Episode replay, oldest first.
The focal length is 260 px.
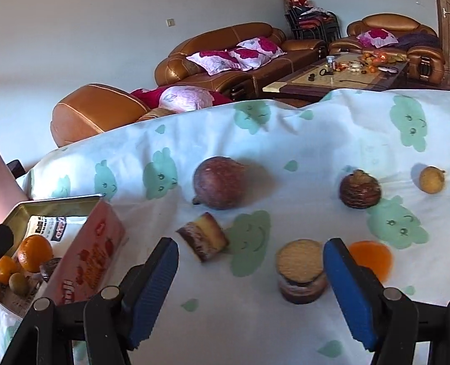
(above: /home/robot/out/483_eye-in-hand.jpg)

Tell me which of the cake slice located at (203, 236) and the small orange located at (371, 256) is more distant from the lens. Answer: That's the cake slice.
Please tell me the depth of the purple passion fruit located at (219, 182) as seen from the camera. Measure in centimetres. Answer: About 22.1 centimeters.
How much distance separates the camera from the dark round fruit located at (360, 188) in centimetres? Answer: The camera is 19.0 centimeters from the dark round fruit located at (360, 188).
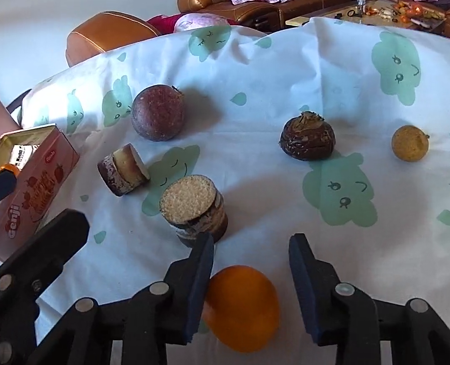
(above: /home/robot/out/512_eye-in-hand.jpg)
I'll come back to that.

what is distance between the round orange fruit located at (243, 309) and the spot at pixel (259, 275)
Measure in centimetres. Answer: About 1.6 centimeters apart.
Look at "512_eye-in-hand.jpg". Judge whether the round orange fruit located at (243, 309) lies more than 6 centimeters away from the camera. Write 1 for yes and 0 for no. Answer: 1
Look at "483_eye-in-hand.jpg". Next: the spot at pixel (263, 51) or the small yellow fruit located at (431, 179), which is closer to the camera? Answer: The small yellow fruit located at (431, 179) is closer to the camera.
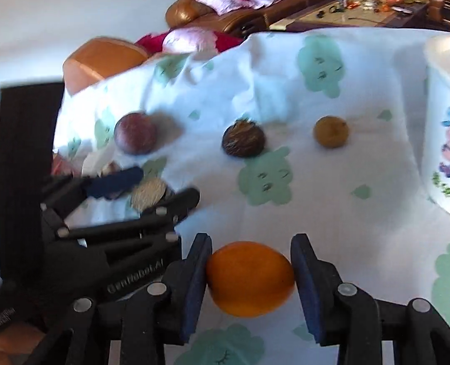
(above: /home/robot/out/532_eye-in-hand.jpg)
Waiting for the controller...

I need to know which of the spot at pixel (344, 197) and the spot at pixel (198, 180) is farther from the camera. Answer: The spot at pixel (198, 180), I'd say.
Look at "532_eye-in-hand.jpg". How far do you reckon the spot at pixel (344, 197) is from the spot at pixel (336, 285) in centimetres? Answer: They're about 10.1 centimeters apart.
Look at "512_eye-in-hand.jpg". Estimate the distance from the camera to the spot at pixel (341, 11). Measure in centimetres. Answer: Maybe 131.1 centimeters.
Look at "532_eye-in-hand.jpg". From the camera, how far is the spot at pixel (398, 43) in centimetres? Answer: It's roughly 17.0 centimeters from the lens.
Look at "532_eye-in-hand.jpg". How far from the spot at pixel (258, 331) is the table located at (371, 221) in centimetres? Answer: They're about 9.8 centimeters apart.
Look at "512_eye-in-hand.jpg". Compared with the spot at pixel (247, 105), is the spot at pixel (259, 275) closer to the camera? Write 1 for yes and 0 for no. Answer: 1
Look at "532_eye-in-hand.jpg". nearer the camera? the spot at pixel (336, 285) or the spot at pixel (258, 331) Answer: The spot at pixel (336, 285) is the nearer one.
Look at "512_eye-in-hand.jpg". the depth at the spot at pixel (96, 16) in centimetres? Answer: It's about 106.5 centimeters away.
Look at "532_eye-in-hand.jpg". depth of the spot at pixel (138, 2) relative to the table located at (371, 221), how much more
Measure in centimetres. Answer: Roughly 183.0 centimeters.
